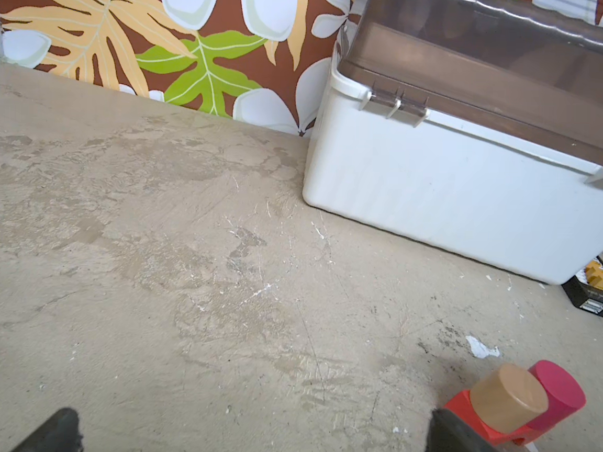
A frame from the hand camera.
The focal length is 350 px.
1. Which half of the photo, left or right, would you crop off to keep the tan cylinder at (508, 395)?
Left
2. Suppose the tan cylinder at (508, 395) gets flicked horizontally so it leaves the picture as soon as possible. Does it go right or left?
Right
